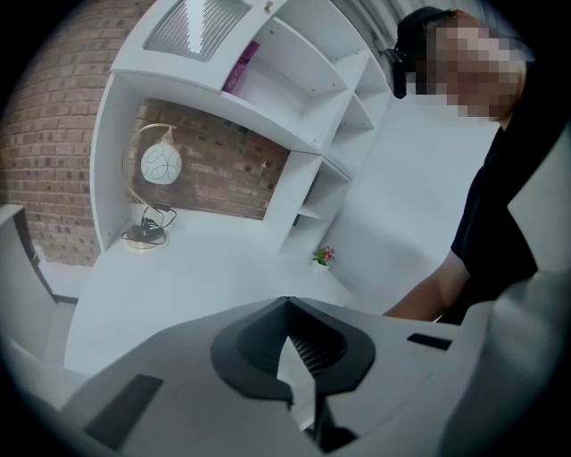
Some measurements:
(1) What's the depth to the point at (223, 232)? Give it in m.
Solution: 0.681 meters
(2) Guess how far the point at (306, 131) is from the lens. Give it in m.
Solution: 0.551 meters
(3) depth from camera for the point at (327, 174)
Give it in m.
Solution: 0.787 meters
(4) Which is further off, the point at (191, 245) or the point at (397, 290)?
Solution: the point at (397, 290)
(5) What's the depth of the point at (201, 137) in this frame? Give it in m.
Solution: 0.480 meters
